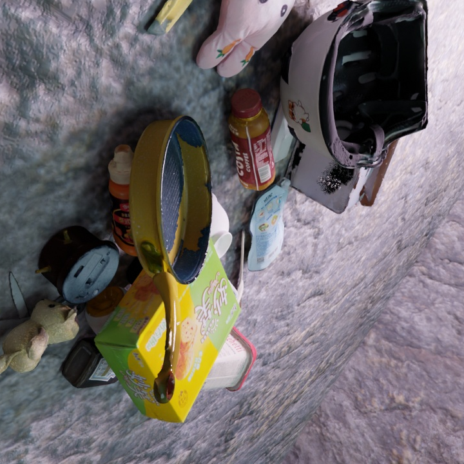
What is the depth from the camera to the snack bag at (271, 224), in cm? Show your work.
Opposite edges: (273, 185), (263, 269)
True size across the line of sight ≈ 15.5 cm
Size in the image = sqrt((273 - 263)^2 + (269 - 185)^2) = 85 px
Focal length ≈ 590 px
Distance = focal length * true size / size in the image = 590 * 15.5 / 85 = 107.6 cm
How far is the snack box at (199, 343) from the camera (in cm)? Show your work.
Opposite edges: (213, 246), (130, 398)
True size across the line of sight ≈ 23.3 cm
Size in the image = sqrt((213 - 130)^2 + (398 - 246)^2) = 173 px
Distance = focal length * true size / size in the image = 590 * 23.3 / 173 = 79.5 cm
